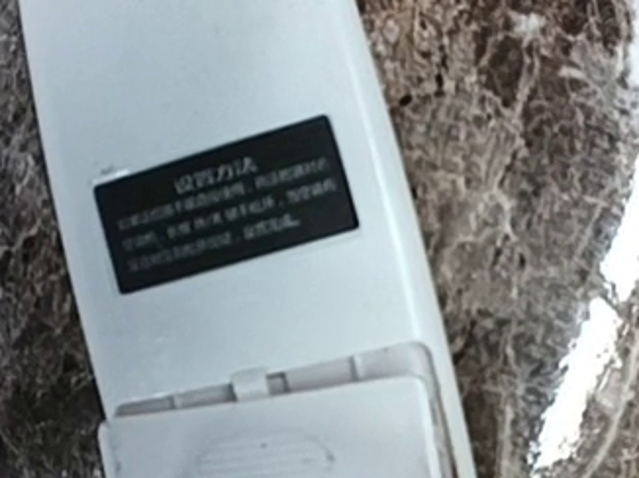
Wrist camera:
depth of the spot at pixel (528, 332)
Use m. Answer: 0.109 m
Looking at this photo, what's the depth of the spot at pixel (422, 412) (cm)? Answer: 8.7 cm
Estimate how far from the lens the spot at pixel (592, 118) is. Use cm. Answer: 10.9 cm
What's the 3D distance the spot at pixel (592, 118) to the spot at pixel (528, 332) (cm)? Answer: 3.8 cm
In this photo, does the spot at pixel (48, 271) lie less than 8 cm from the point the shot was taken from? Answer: No
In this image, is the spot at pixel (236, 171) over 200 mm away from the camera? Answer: No
